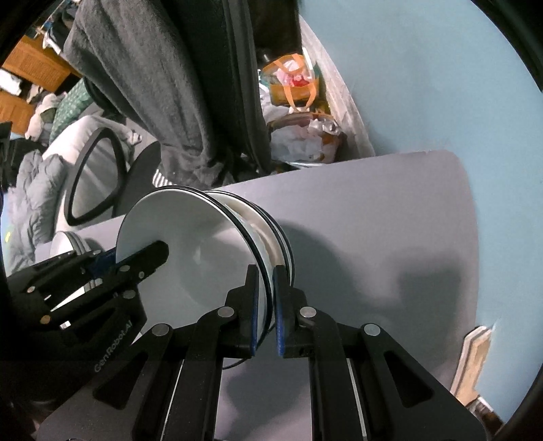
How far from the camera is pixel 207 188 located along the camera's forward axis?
16.64 inches

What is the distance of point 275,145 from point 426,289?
58.7 cm

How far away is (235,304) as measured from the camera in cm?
8.7

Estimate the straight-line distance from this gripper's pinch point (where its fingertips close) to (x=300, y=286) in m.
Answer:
0.08

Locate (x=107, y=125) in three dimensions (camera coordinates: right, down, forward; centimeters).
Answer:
(-88.1, -53.8, 84.1)

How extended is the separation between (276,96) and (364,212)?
62.2 centimetres

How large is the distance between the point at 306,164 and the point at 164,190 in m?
0.58

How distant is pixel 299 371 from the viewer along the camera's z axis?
0.19 m

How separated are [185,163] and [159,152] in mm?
114

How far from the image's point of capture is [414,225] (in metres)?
0.17

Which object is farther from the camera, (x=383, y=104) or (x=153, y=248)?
(x=383, y=104)

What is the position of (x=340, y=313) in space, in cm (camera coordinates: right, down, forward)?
(7.6, 9.2, 18.3)

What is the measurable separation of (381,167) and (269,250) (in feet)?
0.48

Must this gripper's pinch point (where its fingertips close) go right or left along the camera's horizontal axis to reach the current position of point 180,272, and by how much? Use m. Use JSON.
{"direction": "left", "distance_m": 0.067}

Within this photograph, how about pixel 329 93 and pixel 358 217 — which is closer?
pixel 358 217

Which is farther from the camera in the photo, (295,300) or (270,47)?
(270,47)

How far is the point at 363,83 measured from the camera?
0.36 metres

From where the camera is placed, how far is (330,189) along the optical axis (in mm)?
191

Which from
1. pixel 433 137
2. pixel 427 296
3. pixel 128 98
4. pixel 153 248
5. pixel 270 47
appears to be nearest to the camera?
pixel 153 248

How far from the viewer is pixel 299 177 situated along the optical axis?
0.20 meters

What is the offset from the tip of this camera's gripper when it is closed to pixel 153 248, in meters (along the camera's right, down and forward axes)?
(-0.079, -0.017, 0.003)

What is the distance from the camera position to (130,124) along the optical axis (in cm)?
107.4

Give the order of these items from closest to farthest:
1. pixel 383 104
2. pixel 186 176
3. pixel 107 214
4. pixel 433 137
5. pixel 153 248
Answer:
pixel 153 248 → pixel 433 137 → pixel 383 104 → pixel 186 176 → pixel 107 214

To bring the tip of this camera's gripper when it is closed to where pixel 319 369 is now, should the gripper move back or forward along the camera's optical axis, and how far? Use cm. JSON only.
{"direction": "back", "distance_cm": 8.0}

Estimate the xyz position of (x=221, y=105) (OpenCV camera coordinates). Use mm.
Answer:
(-56, -152, 243)

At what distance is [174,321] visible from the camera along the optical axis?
0.14 m

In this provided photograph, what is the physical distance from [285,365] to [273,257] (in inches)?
6.03
